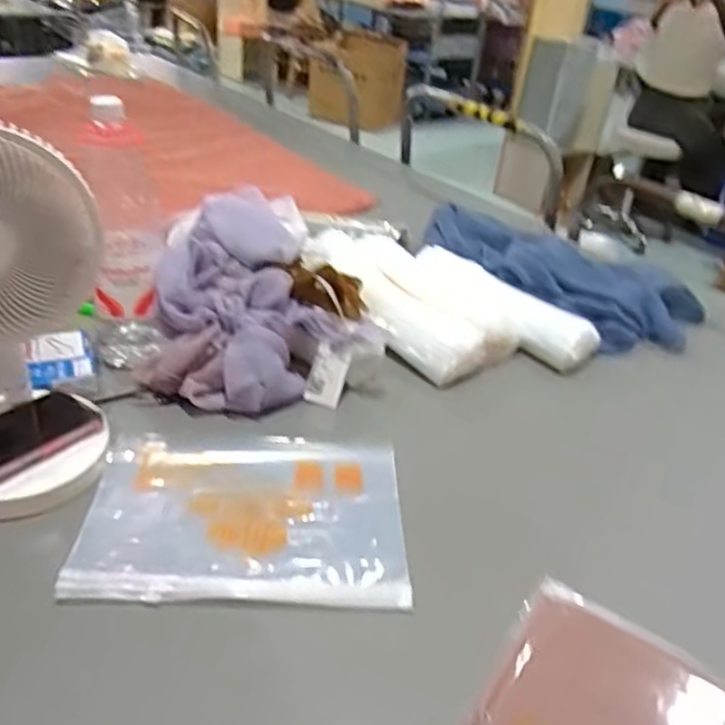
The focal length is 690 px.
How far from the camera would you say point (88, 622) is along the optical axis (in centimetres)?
55.7

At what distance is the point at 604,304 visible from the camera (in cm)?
105.0

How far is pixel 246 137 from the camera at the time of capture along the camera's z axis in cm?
164.1

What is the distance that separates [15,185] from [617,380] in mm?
752

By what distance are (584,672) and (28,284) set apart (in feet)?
1.854

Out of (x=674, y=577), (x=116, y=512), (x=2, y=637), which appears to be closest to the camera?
(x=2, y=637)

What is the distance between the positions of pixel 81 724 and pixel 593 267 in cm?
91.7

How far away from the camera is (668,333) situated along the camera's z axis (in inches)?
41.02

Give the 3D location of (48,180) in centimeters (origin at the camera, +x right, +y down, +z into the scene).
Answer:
(-26.2, -15.2, 57.7)

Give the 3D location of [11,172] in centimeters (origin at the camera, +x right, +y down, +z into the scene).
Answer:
(-28.7, -15.5, 56.5)

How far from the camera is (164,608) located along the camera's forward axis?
1.884 ft

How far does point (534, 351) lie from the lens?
0.932 metres

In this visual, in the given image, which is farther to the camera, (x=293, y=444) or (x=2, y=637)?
(x=293, y=444)

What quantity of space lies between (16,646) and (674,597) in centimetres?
63.0

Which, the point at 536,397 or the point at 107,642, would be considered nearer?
the point at 107,642

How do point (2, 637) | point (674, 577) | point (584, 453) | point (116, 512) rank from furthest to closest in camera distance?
point (584, 453) > point (674, 577) > point (116, 512) > point (2, 637)

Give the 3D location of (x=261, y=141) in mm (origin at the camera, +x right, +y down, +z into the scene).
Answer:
(-240, -529, 1654)

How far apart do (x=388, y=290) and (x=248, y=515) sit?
393 millimetres

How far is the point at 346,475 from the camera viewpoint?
2.388 ft

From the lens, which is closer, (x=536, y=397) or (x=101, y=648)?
(x=101, y=648)

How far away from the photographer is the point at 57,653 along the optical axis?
0.540 metres

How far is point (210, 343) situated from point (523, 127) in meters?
0.906

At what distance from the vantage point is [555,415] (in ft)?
2.993
